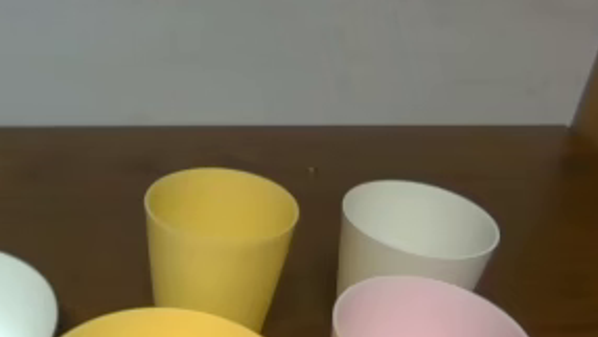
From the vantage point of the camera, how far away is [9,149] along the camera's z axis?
1.773 feet

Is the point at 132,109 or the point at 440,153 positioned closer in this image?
the point at 132,109

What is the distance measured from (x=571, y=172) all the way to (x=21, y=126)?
49.8 cm

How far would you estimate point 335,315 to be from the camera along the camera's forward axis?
10.84 inches

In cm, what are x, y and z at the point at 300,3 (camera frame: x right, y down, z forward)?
(-0.2, -14.6, 62.1)

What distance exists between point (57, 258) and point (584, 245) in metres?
0.383

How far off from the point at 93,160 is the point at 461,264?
329 mm

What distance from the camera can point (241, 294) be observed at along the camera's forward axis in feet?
1.078

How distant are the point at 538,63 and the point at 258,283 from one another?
49.9cm

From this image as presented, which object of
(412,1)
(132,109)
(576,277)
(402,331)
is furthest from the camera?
(412,1)

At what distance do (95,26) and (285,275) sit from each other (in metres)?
0.282

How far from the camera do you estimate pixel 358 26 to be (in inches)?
25.53

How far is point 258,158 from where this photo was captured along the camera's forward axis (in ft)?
1.950

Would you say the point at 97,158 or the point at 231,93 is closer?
the point at 97,158

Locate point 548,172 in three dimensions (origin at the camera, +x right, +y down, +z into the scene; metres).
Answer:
(0.220, 0.005, 0.654)

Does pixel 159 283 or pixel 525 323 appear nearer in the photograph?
pixel 159 283

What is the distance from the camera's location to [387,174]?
1.974ft

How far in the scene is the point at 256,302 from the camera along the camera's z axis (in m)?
0.339

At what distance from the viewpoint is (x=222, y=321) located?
1.028ft

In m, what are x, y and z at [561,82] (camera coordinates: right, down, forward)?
(0.261, -0.085, 0.749)

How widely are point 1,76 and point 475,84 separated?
1.496 ft

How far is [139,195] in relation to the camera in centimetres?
50.5

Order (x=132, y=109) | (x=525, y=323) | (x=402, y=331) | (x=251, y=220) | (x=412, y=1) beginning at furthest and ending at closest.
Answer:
(x=412, y=1) > (x=132, y=109) > (x=525, y=323) > (x=251, y=220) > (x=402, y=331)
